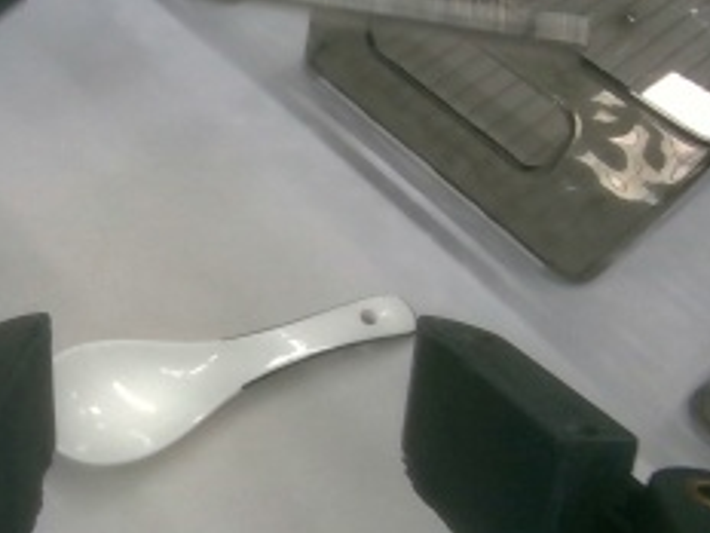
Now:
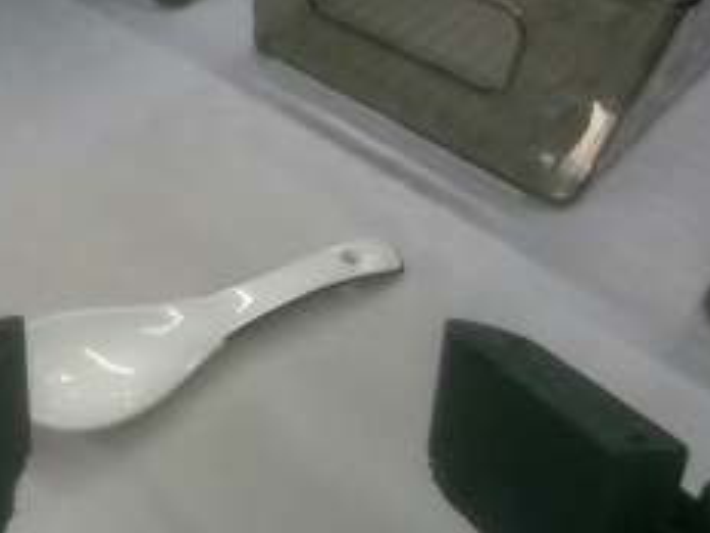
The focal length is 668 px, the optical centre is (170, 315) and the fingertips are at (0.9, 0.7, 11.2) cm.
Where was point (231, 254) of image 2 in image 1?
[258, 295]
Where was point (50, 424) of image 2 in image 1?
[74, 456]
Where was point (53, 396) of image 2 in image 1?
[80, 428]
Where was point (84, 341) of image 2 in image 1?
[111, 375]
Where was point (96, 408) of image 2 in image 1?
[117, 444]
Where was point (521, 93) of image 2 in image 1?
[560, 176]
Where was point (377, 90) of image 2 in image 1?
[419, 131]
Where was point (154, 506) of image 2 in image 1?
out of view
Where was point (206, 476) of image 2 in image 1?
[211, 514]
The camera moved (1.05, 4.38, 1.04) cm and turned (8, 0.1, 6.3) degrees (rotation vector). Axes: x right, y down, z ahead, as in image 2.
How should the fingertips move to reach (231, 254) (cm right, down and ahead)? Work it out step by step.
Same point in image 1: (258, 295)
Lens distortion: small
Without the rotation = (258, 295) rotated by (-8, -0.1, -6.3) degrees = (260, 379)
Parallax in y = 379 - 254 = 125 px
Pixels from centre = 379 - 315 = 64 px
Depth = (focal length · move down - pixels from centre · move ahead) / parallax = (668 · 4.38 - 64 · 1.04) / 125 = (2925.84 - 66.56) / 125 = 2859.28 / 125 = 22.9 cm
Right of the camera = (x - centre x) · depth / focal length = (231 - 170) · 22.9 / 668 = 2.1 cm
Down from the camera = (y - centre y) · depth / focal length = (254 - 315) · 22.9 / 668 = -2.1 cm
From the fingertips = (right, down, depth) - fingertips = (2.1, -2.1, 22.9) - (0.9, 0.7, 11.2) = (1.2, -2.8, 11.7) cm
Would the fingertips close on that exact spot? no
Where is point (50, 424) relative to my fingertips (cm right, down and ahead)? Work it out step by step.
Same point in image 1: (74, 456)
Lens distortion: small
Without the rotation = (74, 456) rotated by (-8, -0.1, -6.3) degrees = (91, 567)
Parallax in y = 567 - 424 = 143 px
Pixels from centre = 567 - 315 = 252 px
Depth = (focal length · move down - pixels from centre · move ahead) / parallax = (668 · 4.38 - 252 · 1.04) / 143 = (2925.84 - 262.08) / 143 = 2663.76 / 143 = 18.6 cm
Right of the camera = (x - centre x) · depth / focal length = (50 - 170) · 18.6 / 668 = -3.3 cm
Down from the camera = (y - centre y) · depth / focal length = (424 - 315) · 18.6 / 668 = 3.0 cm
From the fingertips = (right, down, depth) - fingertips = (-3.3, 3.0, 18.6) - (0.9, 0.7, 11.2) = (-4.2, 2.3, 7.4) cm
Would the fingertips close on that exact spot? no
